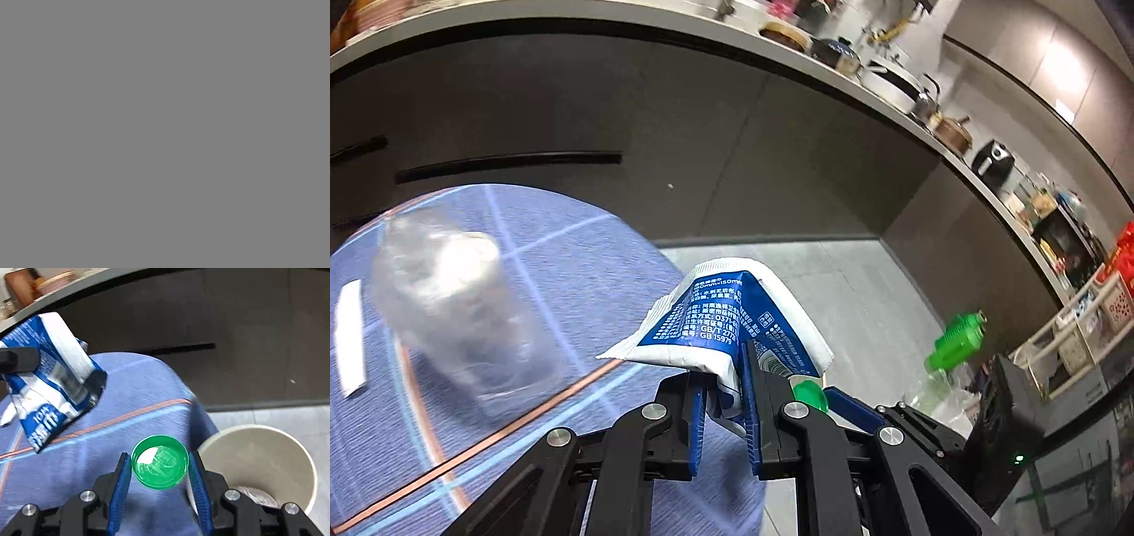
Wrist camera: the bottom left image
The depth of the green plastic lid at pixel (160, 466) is 130 millimeters.
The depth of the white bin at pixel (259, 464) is 353 millimeters.
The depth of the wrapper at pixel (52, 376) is 128 millimeters.
